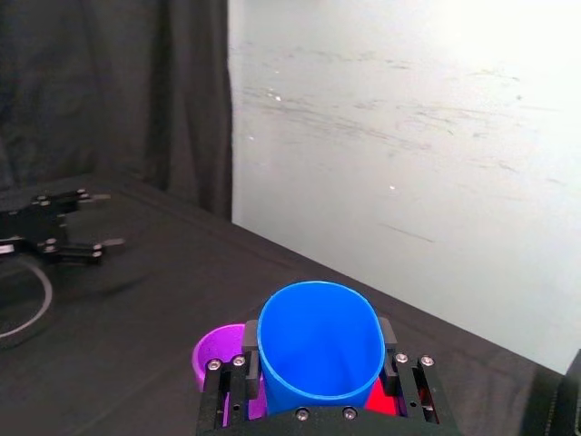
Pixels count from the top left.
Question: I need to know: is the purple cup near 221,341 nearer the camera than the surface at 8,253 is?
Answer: yes

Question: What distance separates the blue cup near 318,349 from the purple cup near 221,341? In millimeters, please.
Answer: My estimate is 137 mm.

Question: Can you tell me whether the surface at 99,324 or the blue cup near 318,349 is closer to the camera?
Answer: The blue cup near 318,349 is in front.

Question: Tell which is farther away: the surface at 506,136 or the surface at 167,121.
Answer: It would be the surface at 167,121.

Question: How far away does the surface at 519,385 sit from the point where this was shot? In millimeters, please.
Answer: About 366 mm from the camera.

